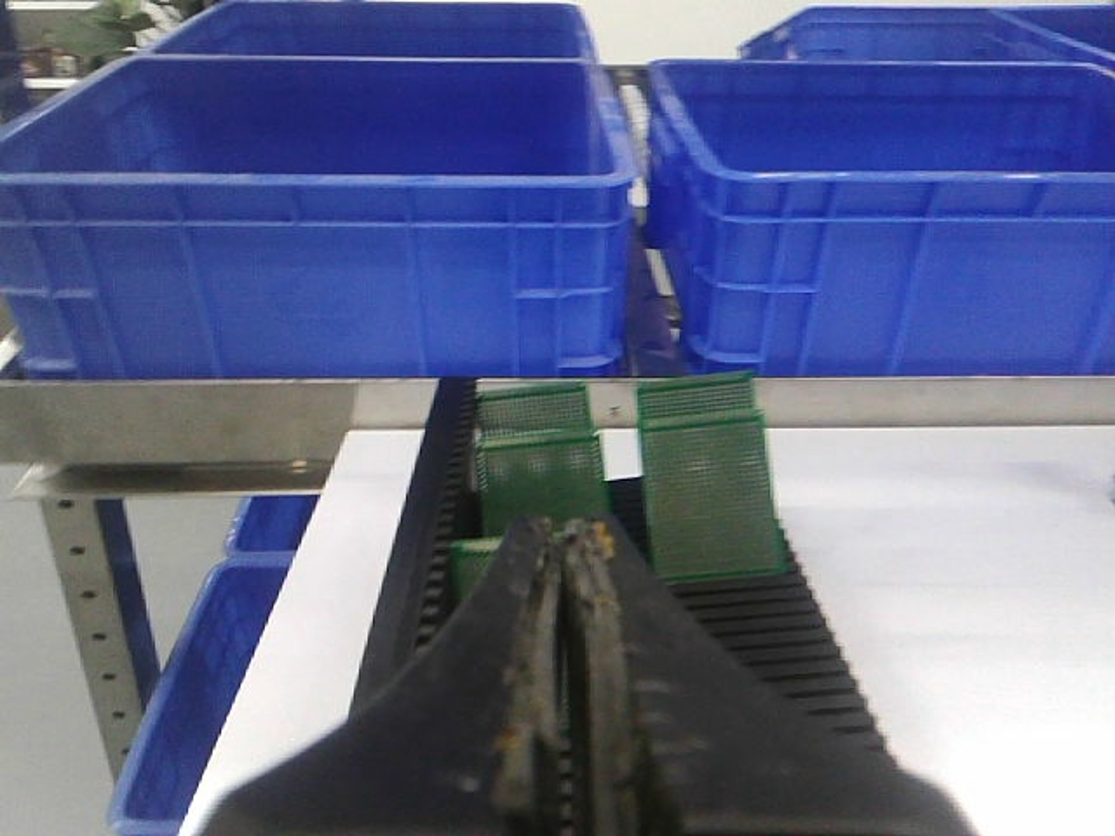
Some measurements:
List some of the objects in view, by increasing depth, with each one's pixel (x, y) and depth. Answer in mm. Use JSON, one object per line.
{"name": "blue plastic crate", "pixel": [169, 216], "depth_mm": 521}
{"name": "blue plastic crate", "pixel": [807, 218], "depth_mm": 542}
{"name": "blue plastic crate", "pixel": [190, 702], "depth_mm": 875}
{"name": "blue plastic crate", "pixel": [816, 33], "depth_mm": 1759}

